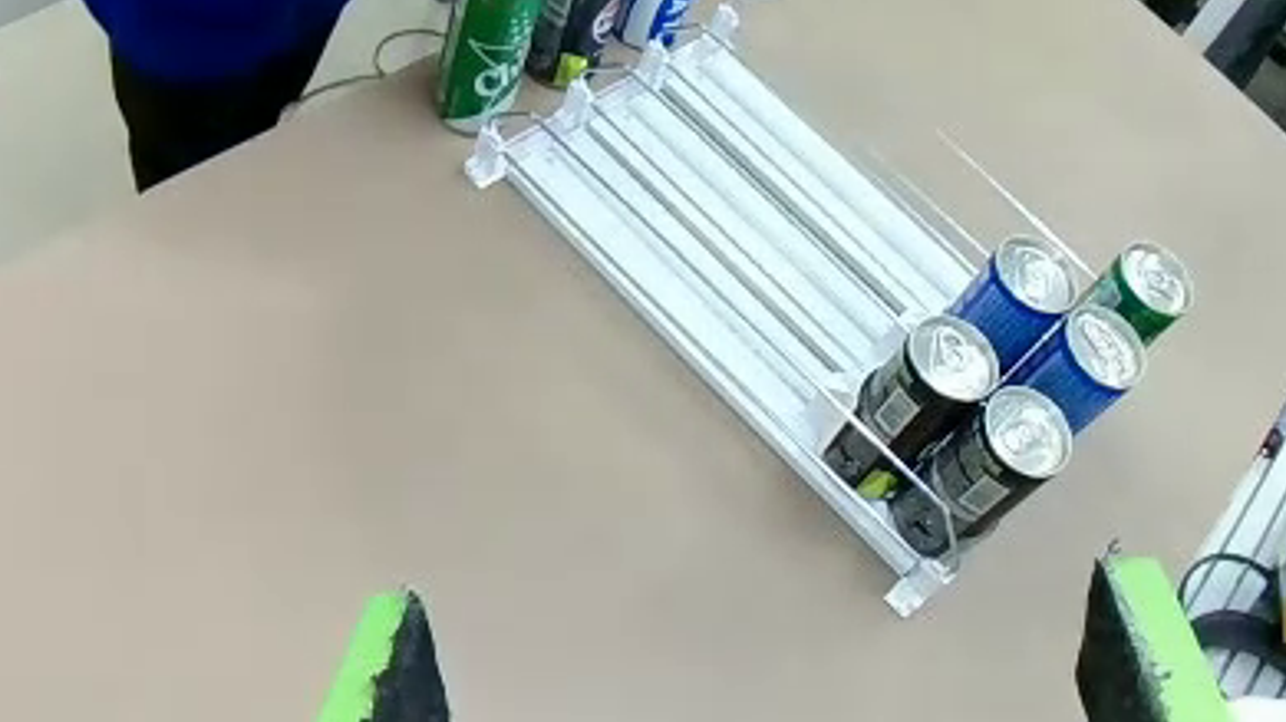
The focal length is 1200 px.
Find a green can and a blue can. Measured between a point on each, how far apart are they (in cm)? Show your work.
Green can: pixel (1145, 288), depth ≈ 65.4 cm
Blue can: pixel (1020, 295), depth ≈ 61.9 cm
Offset in the image plane ≈ 8.8 cm
Depth offset = 65.4 - 61.9 = 3.5 cm
Straight-line distance = √(offset in the image plane² + depth offset²) = √(8.8² + 3.5²) = 9.5 cm
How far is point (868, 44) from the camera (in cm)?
93.5
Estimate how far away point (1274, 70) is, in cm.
265.3
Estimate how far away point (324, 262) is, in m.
0.669
